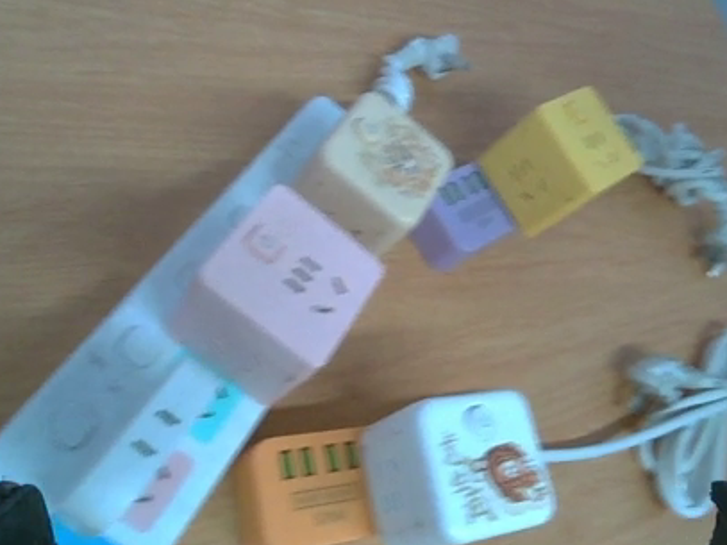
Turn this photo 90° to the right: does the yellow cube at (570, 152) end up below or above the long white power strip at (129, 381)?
below
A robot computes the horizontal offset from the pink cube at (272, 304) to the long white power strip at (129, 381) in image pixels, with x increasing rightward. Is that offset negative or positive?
negative
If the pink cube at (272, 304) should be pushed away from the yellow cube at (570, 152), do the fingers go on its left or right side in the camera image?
right
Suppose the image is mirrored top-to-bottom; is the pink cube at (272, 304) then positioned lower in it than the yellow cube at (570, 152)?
no
